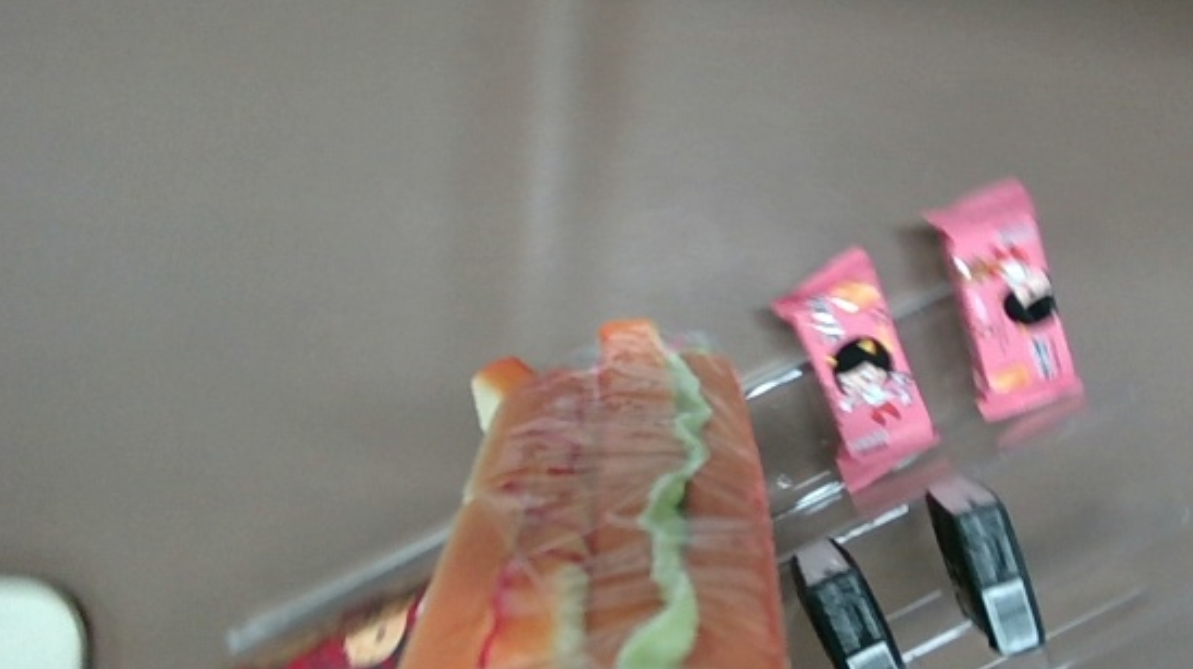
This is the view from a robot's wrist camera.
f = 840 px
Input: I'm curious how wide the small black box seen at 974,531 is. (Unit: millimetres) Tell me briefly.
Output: About 35 millimetres across.
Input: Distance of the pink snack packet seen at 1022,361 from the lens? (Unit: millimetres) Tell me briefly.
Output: Its depth is about 460 millimetres.
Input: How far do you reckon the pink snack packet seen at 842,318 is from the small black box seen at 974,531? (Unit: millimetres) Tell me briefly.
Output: It's about 134 millimetres.
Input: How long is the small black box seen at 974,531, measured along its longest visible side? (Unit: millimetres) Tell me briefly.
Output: Around 85 millimetres, longest side.
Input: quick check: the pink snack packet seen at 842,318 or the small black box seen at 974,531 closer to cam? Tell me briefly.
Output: Looks like the small black box.
